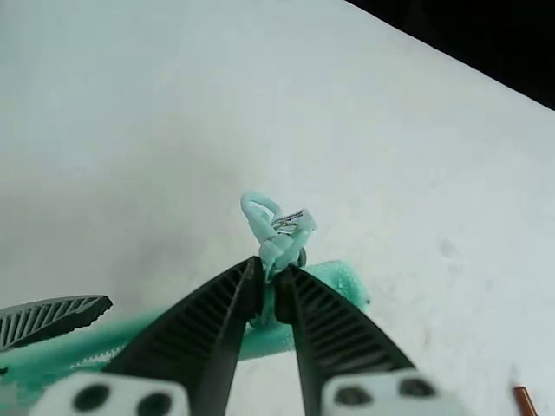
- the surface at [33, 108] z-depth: 14.5 inches
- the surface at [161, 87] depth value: 15.0 inches
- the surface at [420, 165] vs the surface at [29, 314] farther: the surface at [420, 165]
